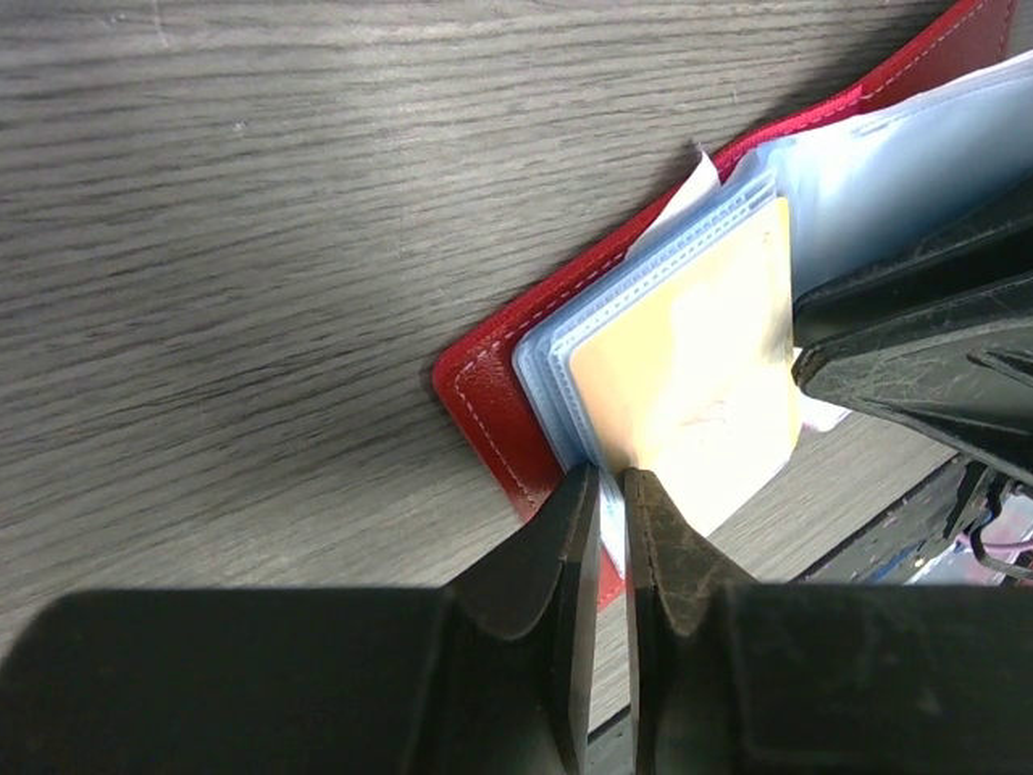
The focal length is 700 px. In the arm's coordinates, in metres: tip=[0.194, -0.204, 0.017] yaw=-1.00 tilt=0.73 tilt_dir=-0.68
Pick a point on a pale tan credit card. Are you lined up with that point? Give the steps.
Pale tan credit card: pixel (678, 370)
Spot straight below the gripper: (581, 455)
Error right in the image ≈ 0.017 m
Error up in the image ≈ 0.021 m
Image right, in the arm's axes = (cos(yaw), sin(yaw)) = (cos(-1.00), sin(-1.00)) = (0.540, -0.841)
Image up, in the arm's axes = (-sin(yaw), cos(yaw)) = (0.841, 0.540)
Move = error right * image right + error up * image up = 0.017 * (0.540, -0.841) + 0.021 * (0.841, 0.540) = (0.027, -0.003) m
Target = tip + move = (0.194, -0.204) + (0.027, -0.003) = (0.221, -0.207) m
Distance to move = sqrt(0.027^2 + (-0.003)^2) = 0.027 m
Lined up (within 0.02 m)? 0.027 >= 0.02, so no
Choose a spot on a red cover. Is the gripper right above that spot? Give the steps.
Red cover: pixel (959, 47)
Spot straight below the gripper: (581, 455)
Error right in the image ≈ 0.108 m
Error up in the image ≈ 0.071 m
Image right, in the arm's axes = (cos(yaw), sin(yaw)) = (cos(-1.00), sin(-1.00)) = (0.540, -0.841)
Image up, in the arm's axes = (-sin(yaw), cos(yaw)) = (0.841, 0.540)
Move = error right * image right + error up * image up = 0.108 * (0.540, -0.841) + 0.071 * (0.841, 0.540) = (0.118, -0.052) m
Target = tip + move = (0.194, -0.204) + (0.118, -0.052) = (0.312, -0.256) m
Distance to move = sqrt(0.118^2 + (-0.052)^2) = 0.129 m
Lined up (within 0.02 m)? 0.129 >= 0.02, so no
